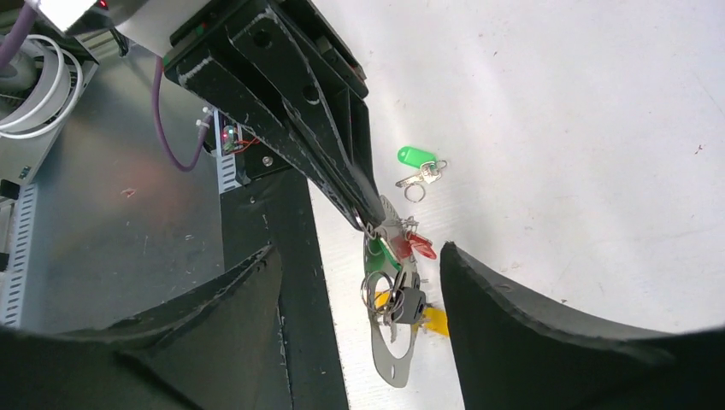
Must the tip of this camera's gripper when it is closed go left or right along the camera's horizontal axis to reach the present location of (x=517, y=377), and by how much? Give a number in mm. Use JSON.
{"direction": "right", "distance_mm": 32}

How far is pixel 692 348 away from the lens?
39 millimetres

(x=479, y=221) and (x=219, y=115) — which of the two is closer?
(x=479, y=221)

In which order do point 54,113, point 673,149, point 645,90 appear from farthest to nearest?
point 54,113 > point 645,90 > point 673,149

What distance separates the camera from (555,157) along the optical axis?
0.40 metres

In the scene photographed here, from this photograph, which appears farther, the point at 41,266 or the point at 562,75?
the point at 41,266

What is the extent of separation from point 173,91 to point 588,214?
604 millimetres

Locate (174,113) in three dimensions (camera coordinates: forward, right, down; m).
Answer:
(0.571, -0.293, -0.148)

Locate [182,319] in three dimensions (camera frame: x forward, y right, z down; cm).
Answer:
(7.6, -3.7, 2.3)

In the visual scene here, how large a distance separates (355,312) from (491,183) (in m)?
0.20

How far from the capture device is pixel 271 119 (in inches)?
7.13

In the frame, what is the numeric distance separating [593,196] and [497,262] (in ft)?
0.39

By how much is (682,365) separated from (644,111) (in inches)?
17.81

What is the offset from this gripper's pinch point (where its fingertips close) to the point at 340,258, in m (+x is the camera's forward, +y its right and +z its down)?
(0.274, -0.025, 0.040)

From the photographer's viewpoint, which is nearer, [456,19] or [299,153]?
[299,153]

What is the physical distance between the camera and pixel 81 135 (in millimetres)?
612

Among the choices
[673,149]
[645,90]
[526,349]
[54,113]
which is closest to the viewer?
[526,349]

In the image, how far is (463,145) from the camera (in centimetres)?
42.9

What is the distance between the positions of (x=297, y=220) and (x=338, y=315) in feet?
0.41

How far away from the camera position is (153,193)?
1.739 feet

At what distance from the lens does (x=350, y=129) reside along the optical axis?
20.9 centimetres

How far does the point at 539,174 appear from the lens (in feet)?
1.29

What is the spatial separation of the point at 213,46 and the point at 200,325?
131 mm

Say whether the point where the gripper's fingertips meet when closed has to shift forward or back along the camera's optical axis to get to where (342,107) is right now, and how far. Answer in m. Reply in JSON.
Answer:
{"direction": "forward", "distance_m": 0.063}

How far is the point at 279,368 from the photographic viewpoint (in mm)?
398

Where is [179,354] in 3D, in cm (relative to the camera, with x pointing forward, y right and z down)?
(6.6, -3.3, 2.7)

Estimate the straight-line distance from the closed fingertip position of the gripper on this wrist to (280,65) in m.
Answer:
0.09
